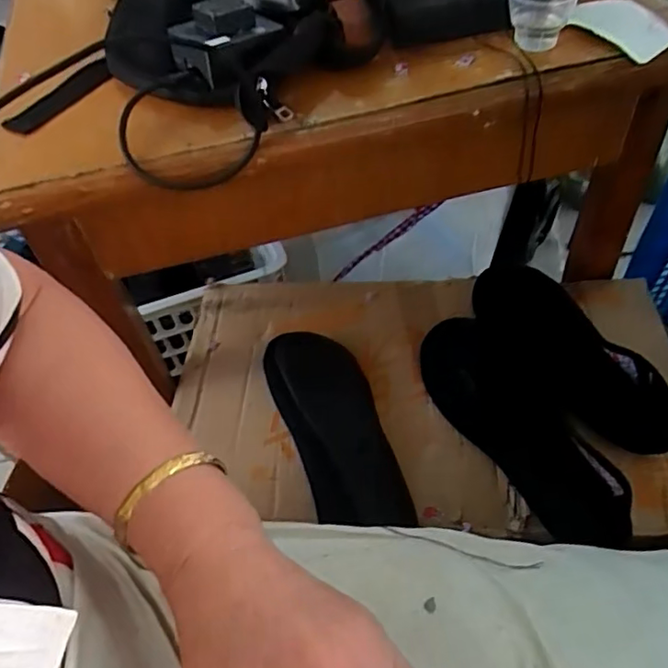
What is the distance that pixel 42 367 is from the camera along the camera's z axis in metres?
0.300

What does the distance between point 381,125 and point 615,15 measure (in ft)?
0.787

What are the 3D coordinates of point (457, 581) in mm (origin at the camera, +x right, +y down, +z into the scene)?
(76, 153, 367)

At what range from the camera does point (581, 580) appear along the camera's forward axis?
1.205ft

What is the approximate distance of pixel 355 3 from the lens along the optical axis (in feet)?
1.788

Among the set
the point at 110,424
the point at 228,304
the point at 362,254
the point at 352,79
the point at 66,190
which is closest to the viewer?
the point at 110,424

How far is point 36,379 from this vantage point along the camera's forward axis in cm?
29.9

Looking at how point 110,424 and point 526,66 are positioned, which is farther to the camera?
point 526,66

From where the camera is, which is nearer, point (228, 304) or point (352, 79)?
point (352, 79)

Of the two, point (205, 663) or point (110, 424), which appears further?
point (110, 424)

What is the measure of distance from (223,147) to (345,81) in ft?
0.387

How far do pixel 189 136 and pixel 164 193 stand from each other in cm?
5.4

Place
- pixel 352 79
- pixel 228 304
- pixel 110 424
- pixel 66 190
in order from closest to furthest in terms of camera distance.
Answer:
pixel 110 424, pixel 66 190, pixel 352 79, pixel 228 304

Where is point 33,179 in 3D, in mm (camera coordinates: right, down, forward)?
(-224, -115, 447)

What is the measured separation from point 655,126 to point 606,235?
146 millimetres

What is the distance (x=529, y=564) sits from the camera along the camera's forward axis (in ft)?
1.247

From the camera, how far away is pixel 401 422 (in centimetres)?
61.3

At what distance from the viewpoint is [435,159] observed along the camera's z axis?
511 mm

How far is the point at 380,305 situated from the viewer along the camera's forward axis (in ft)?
2.314

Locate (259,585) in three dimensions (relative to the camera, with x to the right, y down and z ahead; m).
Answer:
(-0.031, 0.104, 0.248)

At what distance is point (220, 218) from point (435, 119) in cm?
19.2

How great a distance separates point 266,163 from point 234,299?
30.5 cm

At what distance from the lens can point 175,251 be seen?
0.519 meters
